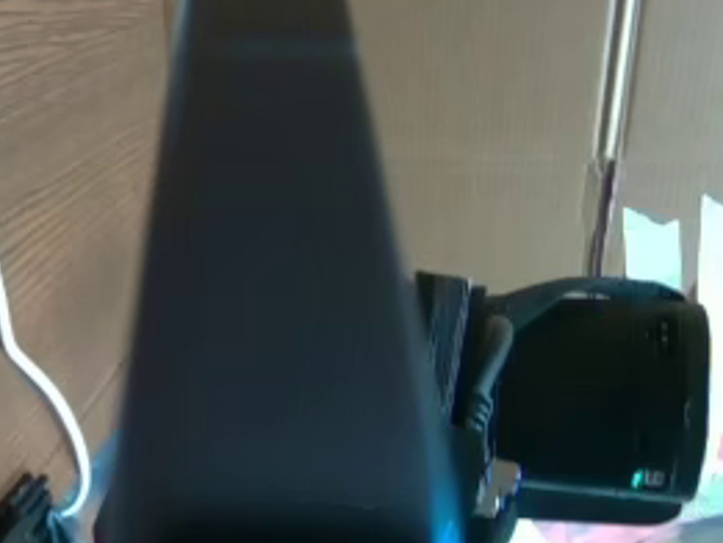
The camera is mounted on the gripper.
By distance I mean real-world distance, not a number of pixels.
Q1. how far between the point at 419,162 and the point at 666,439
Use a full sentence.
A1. The vector from the point at 419,162 to the point at 666,439 has a length of 72.0 centimetres.

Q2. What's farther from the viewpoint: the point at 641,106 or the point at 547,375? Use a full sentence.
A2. Between the point at 641,106 and the point at 547,375, the one lying at greater depth is the point at 641,106.

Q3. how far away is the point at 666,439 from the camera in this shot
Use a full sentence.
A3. The z-distance from the camera to the point at 666,439 is 24.9 centimetres.

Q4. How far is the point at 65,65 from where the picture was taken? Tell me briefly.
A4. The point at 65,65 is at a depth of 71.1 centimetres.

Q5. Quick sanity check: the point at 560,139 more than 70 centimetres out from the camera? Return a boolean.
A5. True

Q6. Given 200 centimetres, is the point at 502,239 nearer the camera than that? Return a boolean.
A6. True

